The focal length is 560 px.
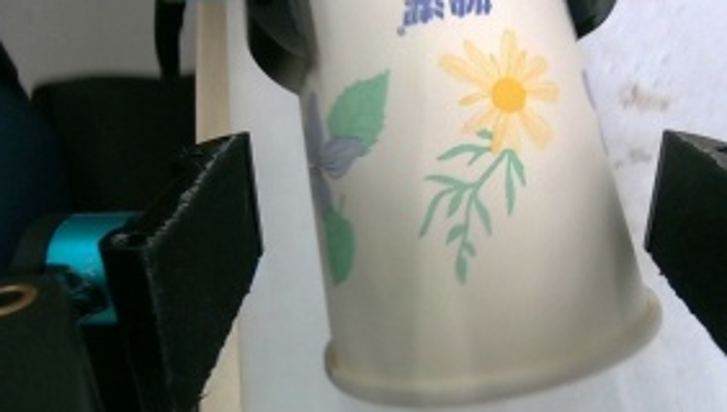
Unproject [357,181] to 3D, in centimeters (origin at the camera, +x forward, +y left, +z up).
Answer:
(10.5, 0.1, 0.5)

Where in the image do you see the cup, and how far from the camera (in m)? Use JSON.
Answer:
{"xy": [470, 160], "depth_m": 0.097}

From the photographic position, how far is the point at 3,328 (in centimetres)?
6.5

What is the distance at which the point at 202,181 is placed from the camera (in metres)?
0.091

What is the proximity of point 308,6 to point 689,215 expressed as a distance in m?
0.082

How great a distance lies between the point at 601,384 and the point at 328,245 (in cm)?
11.8

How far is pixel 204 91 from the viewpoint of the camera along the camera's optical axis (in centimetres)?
24.7

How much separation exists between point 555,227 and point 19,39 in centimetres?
129.5

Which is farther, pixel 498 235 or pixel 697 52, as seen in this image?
pixel 697 52

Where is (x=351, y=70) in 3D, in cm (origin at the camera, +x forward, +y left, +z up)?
(10.5, 0.2, 2.5)

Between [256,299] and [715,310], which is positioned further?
[256,299]

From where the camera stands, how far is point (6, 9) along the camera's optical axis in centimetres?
118.2

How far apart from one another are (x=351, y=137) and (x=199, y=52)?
0.180 metres

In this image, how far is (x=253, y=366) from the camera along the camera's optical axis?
188 millimetres

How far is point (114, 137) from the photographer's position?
349 mm

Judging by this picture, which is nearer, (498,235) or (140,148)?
(498,235)

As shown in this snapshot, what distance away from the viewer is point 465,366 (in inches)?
3.76

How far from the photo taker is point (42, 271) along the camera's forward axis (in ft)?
0.274
